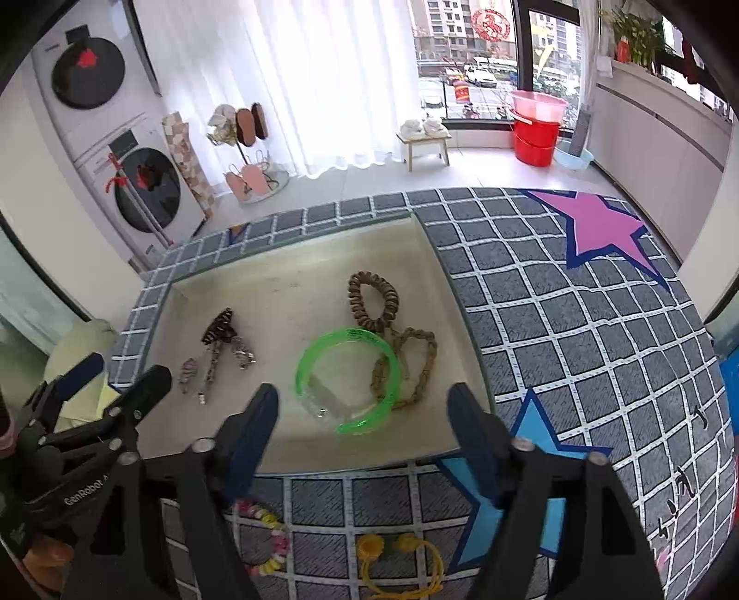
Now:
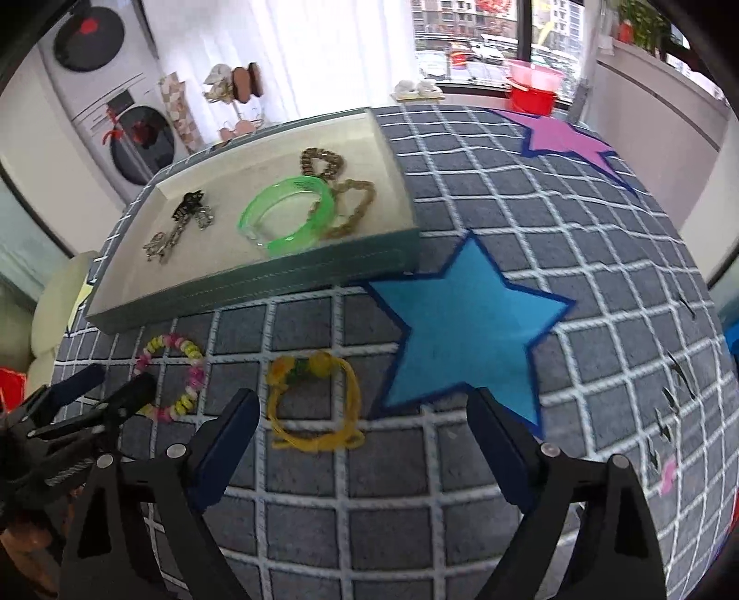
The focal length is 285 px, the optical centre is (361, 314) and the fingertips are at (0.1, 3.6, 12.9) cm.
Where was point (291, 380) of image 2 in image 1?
[381, 554]
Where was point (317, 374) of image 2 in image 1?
[403, 549]
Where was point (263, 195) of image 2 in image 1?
[315, 347]
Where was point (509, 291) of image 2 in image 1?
[560, 453]
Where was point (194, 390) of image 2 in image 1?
[281, 556]
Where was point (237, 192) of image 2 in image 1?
[276, 319]
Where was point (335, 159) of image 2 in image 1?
[389, 295]
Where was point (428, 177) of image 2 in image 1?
[486, 315]
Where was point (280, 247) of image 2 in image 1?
[351, 430]
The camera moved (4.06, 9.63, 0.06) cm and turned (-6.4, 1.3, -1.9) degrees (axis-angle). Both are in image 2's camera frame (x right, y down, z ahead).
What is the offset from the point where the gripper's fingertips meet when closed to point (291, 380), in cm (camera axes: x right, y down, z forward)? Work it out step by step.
In image 1: (381, 554)
Lens distortion: too large to triangulate
Estimated depth ≈ 14.1 cm
Right of the camera ≈ -3.6 cm
Down from the camera ≈ 3.4 cm
From the fingertips = (right, down, depth) - fingertips = (-3.6, 3.4, 14.1) - (0.1, 3.6, 12.9) = (-3.7, -0.2, 1.2) cm
If I closed now, would that point be between the fingertips? maybe
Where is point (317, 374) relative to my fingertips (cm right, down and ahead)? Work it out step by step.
In image 1: (403, 549)
Lens distortion: too large to triangulate
Estimated depth ≈ 14.2 cm
Right of the camera ≈ -2.3 cm
Down from the camera ≈ 3.1 cm
From the fingertips = (right, down, depth) - fingertips = (-2.3, 3.1, 14.2) - (0.1, 3.6, 12.9) = (-2.4, -0.5, 1.3) cm
If I closed now, would that point be between the fingertips? maybe
